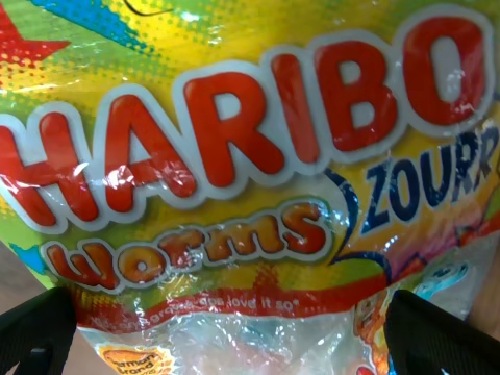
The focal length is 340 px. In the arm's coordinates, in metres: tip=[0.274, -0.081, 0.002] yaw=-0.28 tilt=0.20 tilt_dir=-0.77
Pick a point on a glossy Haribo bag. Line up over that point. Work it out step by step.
Glossy Haribo bag: at (232, 160)
Spot straight below the gripper: (224, 307)
Offset right in the image ≈ 0.001 m
Offset up in the image ≈ 0.047 m
Image right, in the arm's axes = (cos(yaw), sin(yaw)) = (cos(-0.28), sin(-0.28)) = (0.961, -0.276)
Image up, in the arm's axes = (-sin(yaw), cos(yaw)) = (0.276, 0.961)
Move = offset right * image right + offset up * image up = 0.001 * (0.961, -0.276) + 0.047 * (0.276, 0.961) = (0.014, 0.045) m
Goal = tip + move = (0.274, -0.081) + (0.014, 0.045) = (0.288, -0.036) m
Distance to move = sqrt(0.014^2 + 0.045^2) = 0.047 m
Already lined up (within 0.02 m)? 0.047 >= 0.02, so no
